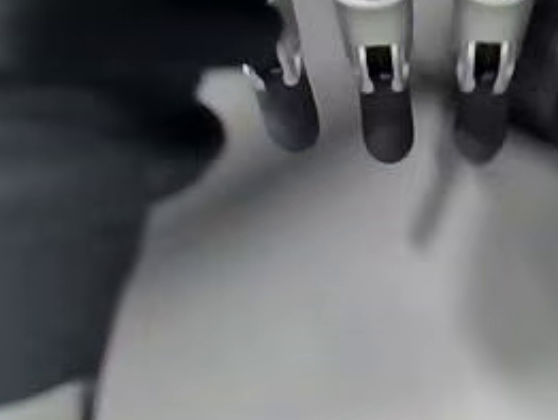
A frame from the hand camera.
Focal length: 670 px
sensor-to-surface at <41, 333> distance: 7.3 centimeters
the surface at <228, 18> depth (from camera): 7.0 centimeters
the surface at <194, 65> depth estimate: 7.0 centimeters
the surface at <43, 297> depth from viewpoint: 7.1 centimeters
camera-to-surface at <171, 92> distance: 6.9 centimeters
the surface at <41, 227> depth estimate: 6.6 centimeters
